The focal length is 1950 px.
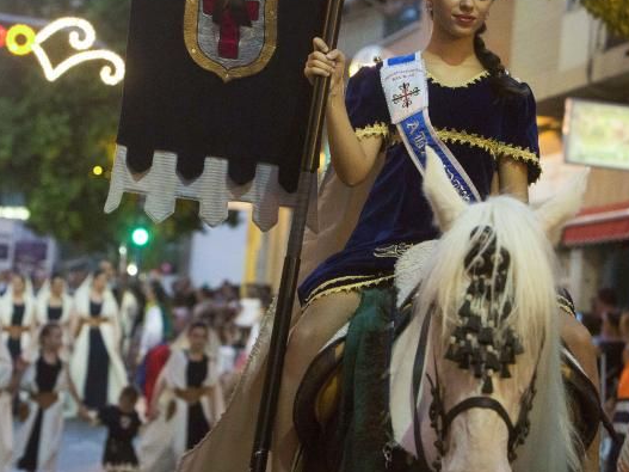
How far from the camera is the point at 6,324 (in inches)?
1040

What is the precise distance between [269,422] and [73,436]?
829 inches

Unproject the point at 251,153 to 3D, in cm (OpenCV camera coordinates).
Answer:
(-21, -27, 646)

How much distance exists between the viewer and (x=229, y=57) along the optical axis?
6.40 meters

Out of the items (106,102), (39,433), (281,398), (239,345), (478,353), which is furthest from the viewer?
(106,102)

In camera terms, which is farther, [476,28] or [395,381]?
[476,28]

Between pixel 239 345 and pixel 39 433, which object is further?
pixel 239 345

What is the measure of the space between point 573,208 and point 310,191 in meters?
1.40

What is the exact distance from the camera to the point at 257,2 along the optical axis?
6372mm

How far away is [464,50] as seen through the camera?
6.01 m

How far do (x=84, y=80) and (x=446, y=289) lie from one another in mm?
42847

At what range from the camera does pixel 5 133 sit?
4769 centimetres

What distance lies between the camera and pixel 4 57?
48.4m

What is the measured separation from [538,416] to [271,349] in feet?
3.93

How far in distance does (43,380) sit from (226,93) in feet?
44.1

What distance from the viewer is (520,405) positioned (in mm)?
4556

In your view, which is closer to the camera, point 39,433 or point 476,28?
point 476,28

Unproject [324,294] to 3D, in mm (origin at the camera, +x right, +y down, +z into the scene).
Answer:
(28, 171, 5708)

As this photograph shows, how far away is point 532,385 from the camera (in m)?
4.63

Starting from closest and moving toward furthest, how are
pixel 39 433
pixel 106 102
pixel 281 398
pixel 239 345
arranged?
pixel 281 398 < pixel 39 433 < pixel 239 345 < pixel 106 102

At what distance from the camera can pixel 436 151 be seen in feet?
18.9

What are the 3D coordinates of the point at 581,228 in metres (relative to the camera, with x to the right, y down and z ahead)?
(3.55, -0.10, 26.11)

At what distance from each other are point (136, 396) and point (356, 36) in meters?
22.3
